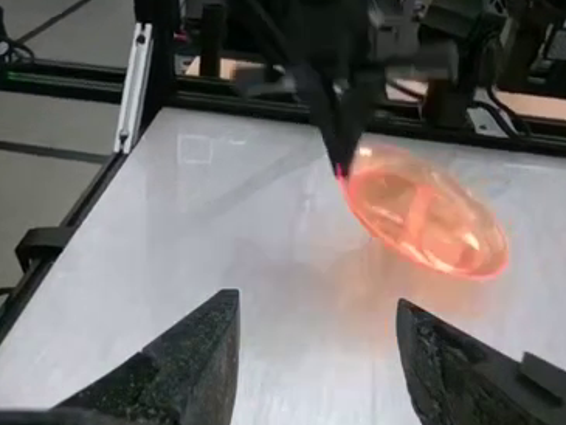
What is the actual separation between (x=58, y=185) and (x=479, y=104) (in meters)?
1.580

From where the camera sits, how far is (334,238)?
1.497 feet

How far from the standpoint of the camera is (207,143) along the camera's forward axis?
1.854 ft

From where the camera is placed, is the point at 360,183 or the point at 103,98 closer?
the point at 360,183

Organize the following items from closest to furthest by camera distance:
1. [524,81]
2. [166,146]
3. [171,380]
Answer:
[171,380] < [166,146] < [524,81]

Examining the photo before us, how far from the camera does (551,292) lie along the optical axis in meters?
0.426

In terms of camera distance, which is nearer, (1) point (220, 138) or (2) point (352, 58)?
(2) point (352, 58)

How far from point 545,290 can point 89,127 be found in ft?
6.695

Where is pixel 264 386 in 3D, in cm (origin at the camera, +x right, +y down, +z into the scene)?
(-1.2, 11.5, 32.9)

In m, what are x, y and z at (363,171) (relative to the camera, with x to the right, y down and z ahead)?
(0.068, -0.035, 0.433)

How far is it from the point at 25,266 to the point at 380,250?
30.7 cm

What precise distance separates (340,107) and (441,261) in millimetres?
140

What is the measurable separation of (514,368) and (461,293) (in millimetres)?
364

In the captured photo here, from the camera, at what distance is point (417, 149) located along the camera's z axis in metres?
0.594

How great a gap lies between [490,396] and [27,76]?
0.708 m

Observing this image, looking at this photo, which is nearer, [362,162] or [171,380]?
[171,380]

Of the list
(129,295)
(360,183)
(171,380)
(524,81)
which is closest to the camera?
(171,380)

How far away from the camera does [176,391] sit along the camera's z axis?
63 mm

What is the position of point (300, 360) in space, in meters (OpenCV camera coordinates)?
(0.012, 0.103, 0.348)

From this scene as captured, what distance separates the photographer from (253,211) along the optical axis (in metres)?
0.475

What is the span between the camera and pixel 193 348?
0.077 metres

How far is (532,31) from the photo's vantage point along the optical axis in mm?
2565

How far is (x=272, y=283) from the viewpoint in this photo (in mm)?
405
